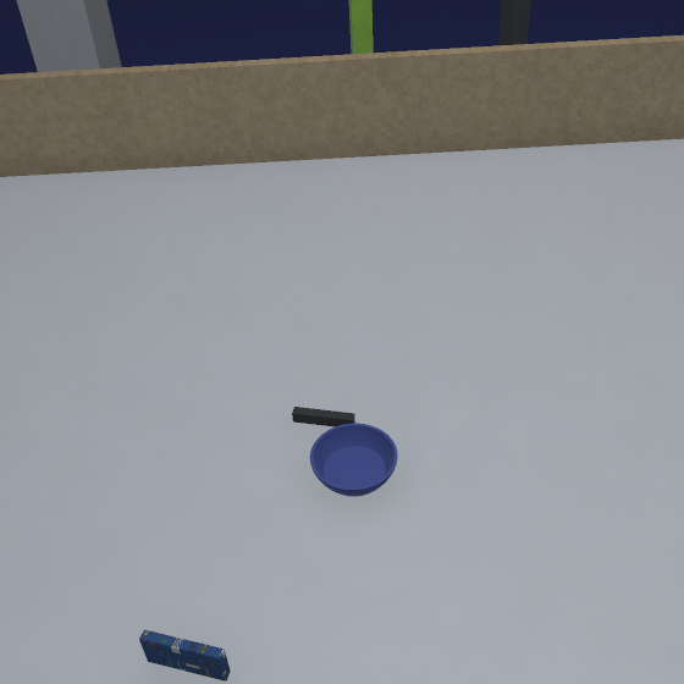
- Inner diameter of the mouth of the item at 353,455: 81 millimeters
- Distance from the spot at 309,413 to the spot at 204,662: 297 millimeters
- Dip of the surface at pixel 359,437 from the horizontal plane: 63°
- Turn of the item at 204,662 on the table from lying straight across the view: 16°
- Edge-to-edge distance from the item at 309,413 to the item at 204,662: 284 millimeters
